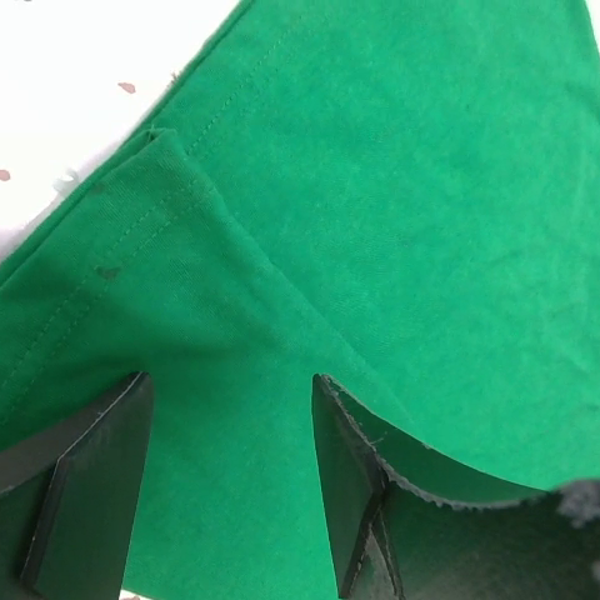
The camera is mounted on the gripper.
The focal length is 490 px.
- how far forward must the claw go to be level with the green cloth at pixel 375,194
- approx. 3.1 in
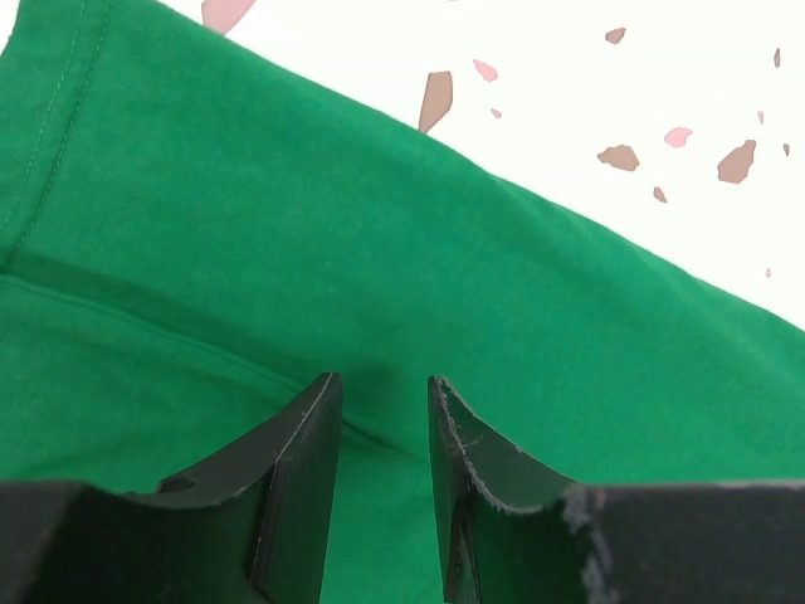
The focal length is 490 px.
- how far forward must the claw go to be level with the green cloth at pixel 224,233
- approx. 1.6 in
